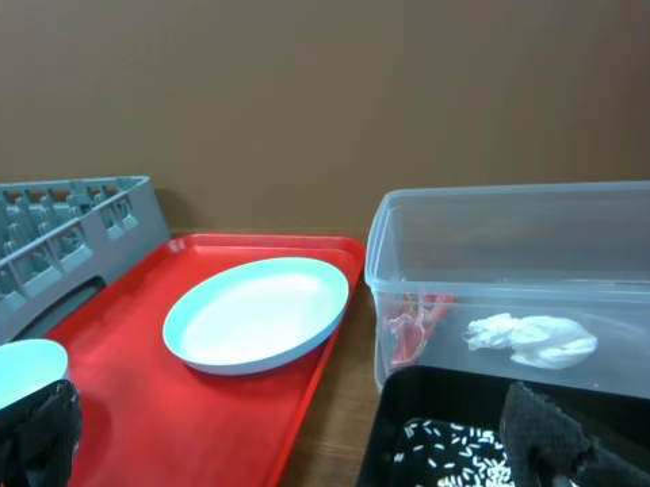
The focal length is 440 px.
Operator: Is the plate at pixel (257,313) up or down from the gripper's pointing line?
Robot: down
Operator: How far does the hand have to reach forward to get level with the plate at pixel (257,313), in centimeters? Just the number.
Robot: 31.5
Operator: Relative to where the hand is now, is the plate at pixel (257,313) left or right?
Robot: left
